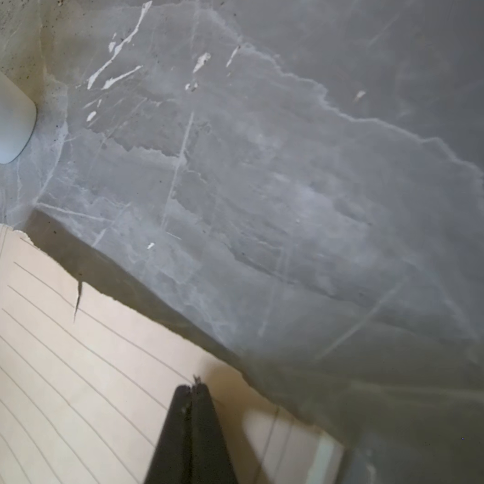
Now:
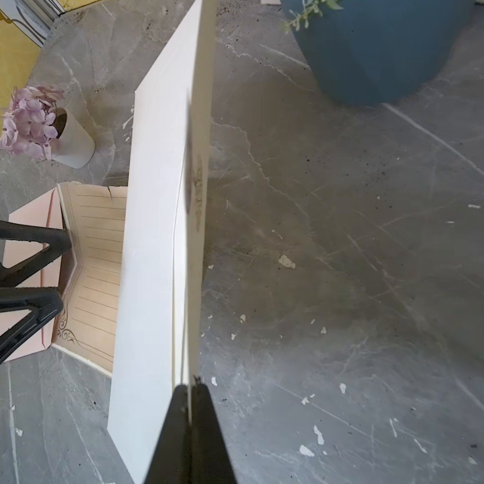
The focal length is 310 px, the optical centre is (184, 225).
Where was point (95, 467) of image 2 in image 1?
out of view
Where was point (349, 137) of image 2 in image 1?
out of view
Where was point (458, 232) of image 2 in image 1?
out of view
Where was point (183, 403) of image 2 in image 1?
on the gripper
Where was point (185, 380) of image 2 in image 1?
moved
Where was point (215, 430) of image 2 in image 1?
on the gripper
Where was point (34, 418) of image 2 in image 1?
out of view
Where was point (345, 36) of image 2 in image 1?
out of view
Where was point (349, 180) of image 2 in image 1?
out of view
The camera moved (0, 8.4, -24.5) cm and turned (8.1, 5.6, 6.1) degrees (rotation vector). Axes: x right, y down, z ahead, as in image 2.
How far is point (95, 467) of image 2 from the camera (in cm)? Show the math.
Same point in image 1: out of view, so can't triangulate
Depth: about 29.0 cm
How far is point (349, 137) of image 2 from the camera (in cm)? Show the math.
Same point in image 1: out of view, so can't triangulate
Depth: about 28.0 cm
